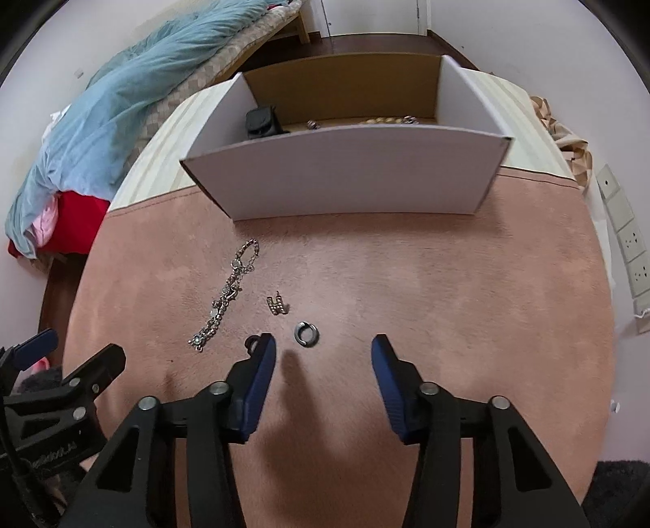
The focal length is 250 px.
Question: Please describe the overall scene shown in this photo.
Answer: A round-edged table with a pinkish-brown covering holds an open box and several small pieces of silver-coloured jewellery, with black gripper jaws with blue tips in the foreground. Behind the table, a bed with light blue bedding stands at the left, and a row of electrical sockets is mounted on the wall at the right. A white door is visible in the background.

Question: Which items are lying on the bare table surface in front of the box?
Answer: A silver chain, a ring and a small metallic piece.

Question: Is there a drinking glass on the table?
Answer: No, there is no drinking glass on the table.

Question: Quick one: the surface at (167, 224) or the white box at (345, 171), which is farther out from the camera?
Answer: It's the surface at (167, 224).

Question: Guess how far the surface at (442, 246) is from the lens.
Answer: Somewhere near 144 mm.

